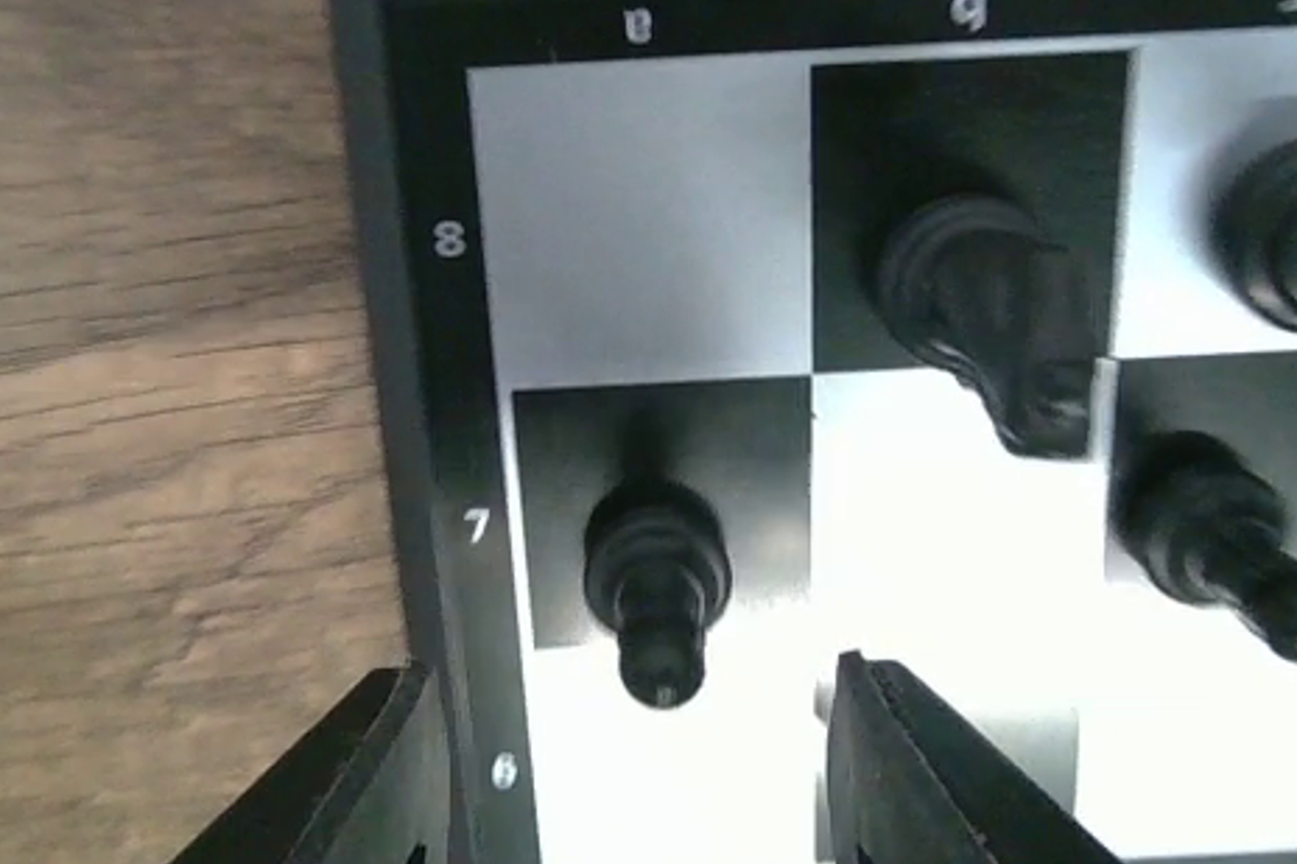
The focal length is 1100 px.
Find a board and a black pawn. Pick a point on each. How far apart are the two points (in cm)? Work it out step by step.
Board: at (638, 130), depth ≈ 10.8 cm
Black pawn: at (1203, 521), depth ≈ 11.3 cm
Difference across the image ≈ 7.1 cm
Depth difference = 11.3 - 10.8 = 0.5 cm
Distance = sqrt(difference across the image^2 + depth difference^2) = sqrt(7.1^2 + 0.5^2) = 7.1 cm
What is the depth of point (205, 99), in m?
0.123
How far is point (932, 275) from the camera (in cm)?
10.6
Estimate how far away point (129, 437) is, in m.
0.134
